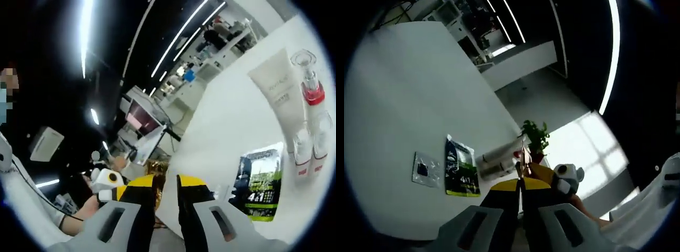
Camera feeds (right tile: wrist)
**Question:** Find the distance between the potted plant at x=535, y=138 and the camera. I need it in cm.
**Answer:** The camera is 109.9 centimeters from the potted plant at x=535, y=138.

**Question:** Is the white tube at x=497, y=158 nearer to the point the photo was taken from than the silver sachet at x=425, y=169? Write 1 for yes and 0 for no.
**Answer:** 0

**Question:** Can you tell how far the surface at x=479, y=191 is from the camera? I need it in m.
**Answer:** 0.280 meters.

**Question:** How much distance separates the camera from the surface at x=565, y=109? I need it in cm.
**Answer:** Around 280.2 centimeters.

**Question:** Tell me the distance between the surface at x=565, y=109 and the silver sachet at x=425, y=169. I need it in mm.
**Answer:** Close to 3132 millimeters.

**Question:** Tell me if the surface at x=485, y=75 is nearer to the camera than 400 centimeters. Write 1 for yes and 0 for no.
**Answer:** 1

